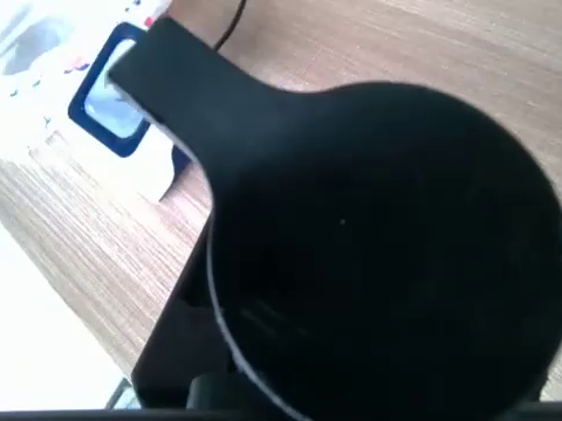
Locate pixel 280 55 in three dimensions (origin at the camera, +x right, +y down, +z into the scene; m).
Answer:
(0.000, -0.134, 0.328)

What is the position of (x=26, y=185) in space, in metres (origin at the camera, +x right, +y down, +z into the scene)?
(-0.245, -0.024, 0.361)

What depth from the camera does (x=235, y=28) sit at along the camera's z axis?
349 mm

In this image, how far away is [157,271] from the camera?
297 millimetres

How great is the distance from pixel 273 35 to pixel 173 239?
19.7 cm

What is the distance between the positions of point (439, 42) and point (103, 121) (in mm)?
261

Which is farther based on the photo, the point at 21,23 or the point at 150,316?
the point at 21,23

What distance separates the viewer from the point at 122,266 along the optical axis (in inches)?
12.09

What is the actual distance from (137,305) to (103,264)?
50mm

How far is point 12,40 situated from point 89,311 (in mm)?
325

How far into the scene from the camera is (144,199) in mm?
320

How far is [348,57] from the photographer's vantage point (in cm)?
31.1

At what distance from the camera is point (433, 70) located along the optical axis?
0.29 meters

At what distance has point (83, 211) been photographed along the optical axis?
33.3 cm

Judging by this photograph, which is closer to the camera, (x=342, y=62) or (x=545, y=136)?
(x=545, y=136)

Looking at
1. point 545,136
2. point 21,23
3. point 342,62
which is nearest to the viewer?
point 545,136

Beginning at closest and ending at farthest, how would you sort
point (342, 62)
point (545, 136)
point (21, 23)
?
1. point (545, 136)
2. point (342, 62)
3. point (21, 23)

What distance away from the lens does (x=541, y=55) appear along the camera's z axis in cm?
27.0

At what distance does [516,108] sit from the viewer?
263 mm

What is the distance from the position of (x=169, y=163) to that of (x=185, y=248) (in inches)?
2.63

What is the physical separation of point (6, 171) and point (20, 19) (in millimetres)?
183

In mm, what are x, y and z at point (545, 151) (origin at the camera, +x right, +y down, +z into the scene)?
(172, -39, 249)
